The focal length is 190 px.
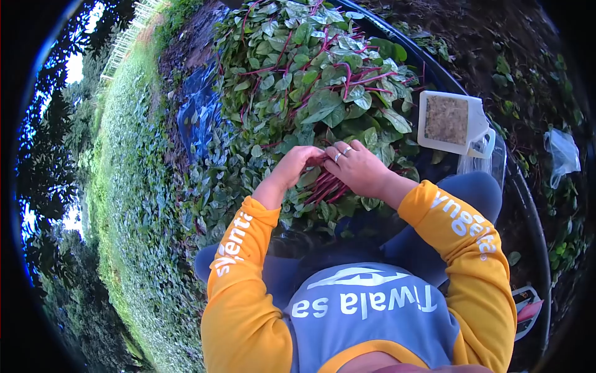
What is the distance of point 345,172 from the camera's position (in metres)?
0.37

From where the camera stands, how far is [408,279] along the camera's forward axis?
0.769 feet

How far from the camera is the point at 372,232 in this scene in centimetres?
67.2

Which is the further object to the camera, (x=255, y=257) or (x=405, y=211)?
(x=255, y=257)

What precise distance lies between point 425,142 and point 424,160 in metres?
0.07

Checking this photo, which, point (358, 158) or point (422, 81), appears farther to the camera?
point (422, 81)

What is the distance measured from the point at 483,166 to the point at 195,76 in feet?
6.27

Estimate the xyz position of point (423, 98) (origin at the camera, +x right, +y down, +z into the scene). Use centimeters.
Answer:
(39.1, -29.4, 51.8)

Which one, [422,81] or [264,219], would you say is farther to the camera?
[422,81]

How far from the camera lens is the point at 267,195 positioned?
1.215ft

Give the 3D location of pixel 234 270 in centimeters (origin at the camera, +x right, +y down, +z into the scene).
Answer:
(-13.6, 15.7, 30.3)

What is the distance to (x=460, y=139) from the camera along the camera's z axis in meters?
0.45

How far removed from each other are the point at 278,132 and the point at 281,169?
0.29m

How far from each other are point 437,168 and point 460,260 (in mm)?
484

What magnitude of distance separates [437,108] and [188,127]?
1.49 meters

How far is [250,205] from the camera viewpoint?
36.3cm

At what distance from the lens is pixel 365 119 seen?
1.557ft

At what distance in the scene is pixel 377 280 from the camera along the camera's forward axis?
252 mm

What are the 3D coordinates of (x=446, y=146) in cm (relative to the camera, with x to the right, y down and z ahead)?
(46.0, -12.4, 50.4)

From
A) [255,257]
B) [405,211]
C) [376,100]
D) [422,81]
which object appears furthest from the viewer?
[422,81]

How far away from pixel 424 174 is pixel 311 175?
436 millimetres

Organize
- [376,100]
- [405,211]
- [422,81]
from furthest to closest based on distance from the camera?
1. [422,81]
2. [376,100]
3. [405,211]

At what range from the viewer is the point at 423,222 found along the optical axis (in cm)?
28.9
